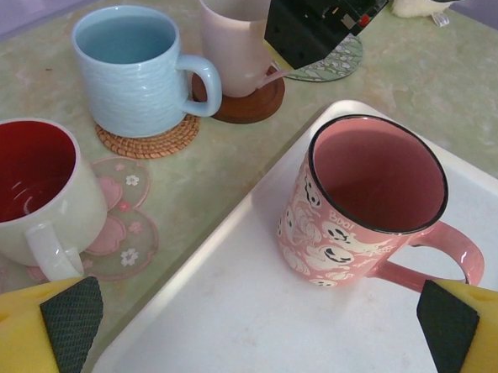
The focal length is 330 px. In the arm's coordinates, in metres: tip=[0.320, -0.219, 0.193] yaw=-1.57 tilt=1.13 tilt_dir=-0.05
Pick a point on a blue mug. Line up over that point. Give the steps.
Blue mug: pixel (134, 66)
Spot straight below the gripper: (234, 351)
Offset right in the image ≈ -0.094 m
Offset up in the image ≈ 0.189 m
Image right, in the arm's axes = (cos(yaw), sin(yaw)) = (cos(-1.57), sin(-1.57)) = (0.001, -1.000)
Image up, in the arm's axes = (-sin(yaw), cos(yaw)) = (1.000, 0.001)
Move = offset right × image right + offset up × image up = -0.094 × (0.001, -1.000) + 0.189 × (1.000, 0.001) = (0.189, 0.094) m
Goal = tip + move = (0.320, -0.219) + (0.189, 0.094) = (0.509, -0.125) m
Length of the move = √(0.189² + 0.094²) = 0.211 m
Lined up before moving (within 0.02 m)? 0.211 ≥ 0.02, so no
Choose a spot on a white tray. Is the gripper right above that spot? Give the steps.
White tray: pixel (238, 306)
Spot straight below the gripper: (234, 351)
Offset right in the image ≈ 0.002 m
Offset up in the image ≈ 0.031 m
Image right, in the arm's axes = (cos(yaw), sin(yaw)) = (cos(-1.57), sin(-1.57)) = (0.001, -1.000)
Image up, in the arm's axes = (-sin(yaw), cos(yaw)) = (1.000, 0.001)
Move = offset right × image right + offset up × image up = 0.002 × (0.001, -1.000) + 0.031 × (1.000, 0.001) = (0.031, -0.002) m
Goal = tip + move = (0.320, -0.219) + (0.031, -0.002) = (0.351, -0.221) m
Length of the move = √(0.031² + (-0.002)²) = 0.031 m
Lined up (within 0.02 m)? 0.031 ≥ 0.02, so no
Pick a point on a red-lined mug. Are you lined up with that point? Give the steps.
Red-lined mug: pixel (32, 192)
Spot straight below the gripper: (234, 351)
Offset right in the image ≈ -0.176 m
Offset up in the image ≈ 0.110 m
Image right, in the arm's axes = (cos(yaw), sin(yaw)) = (cos(-1.57), sin(-1.57)) = (0.001, -1.000)
Image up, in the arm's axes = (-sin(yaw), cos(yaw)) = (1.000, 0.001)
Move = offset right × image right + offset up × image up = -0.176 × (0.001, -1.000) + 0.110 × (1.000, 0.001) = (0.110, 0.176) m
Goal = tip + move = (0.320, -0.219) + (0.110, 0.176) = (0.430, -0.043) m
Length of the move = √(0.110² + 0.176²) = 0.208 m
Lined up (within 0.02 m)? 0.208 ≥ 0.02, so no
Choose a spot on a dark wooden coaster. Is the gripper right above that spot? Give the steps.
Dark wooden coaster: pixel (255, 108)
Spot straight below the gripper: (234, 351)
Offset right in the image ≈ 0.011 m
Offset up in the image ≈ 0.239 m
Image right, in the arm's axes = (cos(yaw), sin(yaw)) = (cos(-1.57), sin(-1.57)) = (0.001, -1.000)
Image up, in the arm's axes = (-sin(yaw), cos(yaw)) = (1.000, 0.001)
Move = offset right × image right + offset up × image up = 0.011 × (0.001, -1.000) + 0.239 × (1.000, 0.001) = (0.239, -0.011) m
Goal = tip + move = (0.320, -0.219) + (0.239, -0.011) = (0.559, -0.230) m
Length of the move = √(0.239² + (-0.011)²) = 0.239 m
Lined up (within 0.02 m)? 0.239 ≥ 0.02, so no
